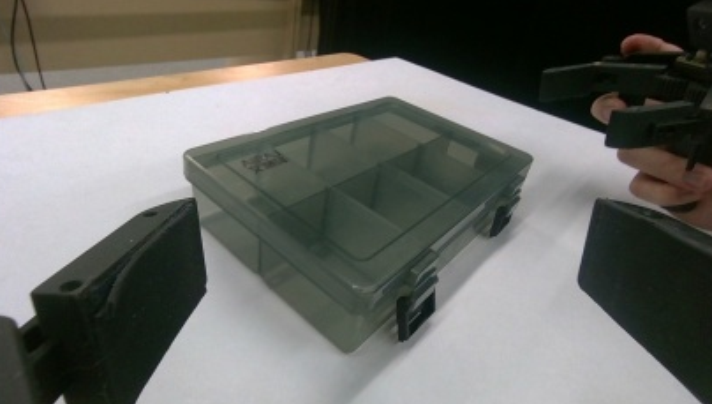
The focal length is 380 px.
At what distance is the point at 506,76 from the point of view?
1.005m

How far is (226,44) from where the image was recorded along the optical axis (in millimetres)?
1628

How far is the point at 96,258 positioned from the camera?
0.062 meters

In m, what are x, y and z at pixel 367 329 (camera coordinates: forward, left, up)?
(0.170, -0.005, -0.057)

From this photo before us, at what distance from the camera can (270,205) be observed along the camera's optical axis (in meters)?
0.183

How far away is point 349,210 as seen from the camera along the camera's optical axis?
0.194m

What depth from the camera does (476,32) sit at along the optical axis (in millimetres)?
1035

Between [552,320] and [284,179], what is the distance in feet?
0.552

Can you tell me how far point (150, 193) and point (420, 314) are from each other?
0.610 ft

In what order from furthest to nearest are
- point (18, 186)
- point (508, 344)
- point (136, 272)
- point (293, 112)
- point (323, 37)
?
point (323, 37), point (293, 112), point (18, 186), point (508, 344), point (136, 272)

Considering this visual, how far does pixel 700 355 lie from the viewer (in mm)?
70

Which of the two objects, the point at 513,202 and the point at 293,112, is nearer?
the point at 513,202

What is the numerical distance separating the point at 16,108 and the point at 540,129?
1.816 ft

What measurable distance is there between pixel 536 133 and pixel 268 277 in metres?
0.388

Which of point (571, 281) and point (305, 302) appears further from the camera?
point (571, 281)

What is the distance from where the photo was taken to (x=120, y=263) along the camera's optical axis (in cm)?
6.2

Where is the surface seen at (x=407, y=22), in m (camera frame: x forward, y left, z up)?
(1.200, -0.163, 0.563)

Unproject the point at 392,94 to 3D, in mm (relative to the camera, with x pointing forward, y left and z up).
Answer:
(493, -46, 138)

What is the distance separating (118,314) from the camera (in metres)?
0.060

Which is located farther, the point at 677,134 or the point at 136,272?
the point at 677,134

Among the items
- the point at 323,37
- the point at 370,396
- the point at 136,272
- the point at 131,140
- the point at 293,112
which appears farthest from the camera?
the point at 323,37

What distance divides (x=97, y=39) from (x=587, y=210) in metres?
1.555

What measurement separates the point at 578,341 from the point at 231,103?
0.351 metres
